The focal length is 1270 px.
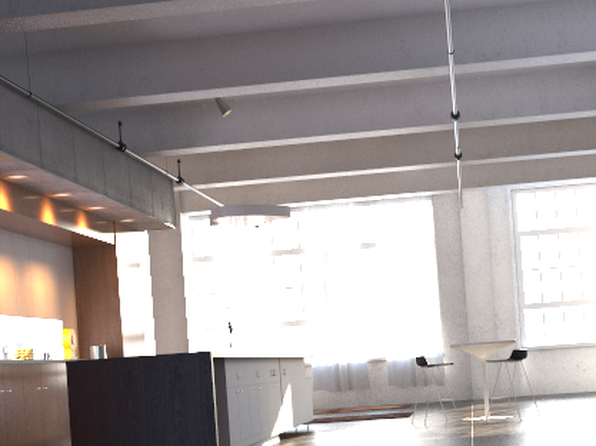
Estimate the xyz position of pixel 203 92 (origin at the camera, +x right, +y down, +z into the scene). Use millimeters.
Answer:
(-899, -1230, 12265)

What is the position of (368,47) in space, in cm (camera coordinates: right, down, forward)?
(65, -161, 1200)

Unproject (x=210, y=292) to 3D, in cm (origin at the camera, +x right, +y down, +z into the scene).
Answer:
(-163, 130, 2371)

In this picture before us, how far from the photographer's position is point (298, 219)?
77.5 feet

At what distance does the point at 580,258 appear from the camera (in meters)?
23.0

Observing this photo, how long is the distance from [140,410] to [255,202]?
37.4ft

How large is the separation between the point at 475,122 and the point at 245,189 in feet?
22.3

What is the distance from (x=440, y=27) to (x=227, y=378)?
3.84 metres

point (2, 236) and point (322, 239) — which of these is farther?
point (322, 239)

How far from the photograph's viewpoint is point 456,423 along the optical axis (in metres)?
14.8

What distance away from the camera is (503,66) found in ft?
39.6

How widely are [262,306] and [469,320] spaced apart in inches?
150

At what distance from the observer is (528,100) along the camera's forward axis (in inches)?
577

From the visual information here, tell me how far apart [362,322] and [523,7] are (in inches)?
467

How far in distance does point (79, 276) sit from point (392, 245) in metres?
8.90

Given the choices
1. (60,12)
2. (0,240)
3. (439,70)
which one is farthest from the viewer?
(0,240)

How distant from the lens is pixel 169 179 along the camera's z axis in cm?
1644

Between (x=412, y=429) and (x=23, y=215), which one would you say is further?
(x=412, y=429)

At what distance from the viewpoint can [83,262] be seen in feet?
50.8

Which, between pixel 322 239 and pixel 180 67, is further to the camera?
pixel 322 239

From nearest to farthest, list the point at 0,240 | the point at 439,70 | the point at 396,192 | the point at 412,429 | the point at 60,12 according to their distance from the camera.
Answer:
the point at 60,12 → the point at 439,70 → the point at 0,240 → the point at 412,429 → the point at 396,192

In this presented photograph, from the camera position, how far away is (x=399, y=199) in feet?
76.4

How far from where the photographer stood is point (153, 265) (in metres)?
20.9
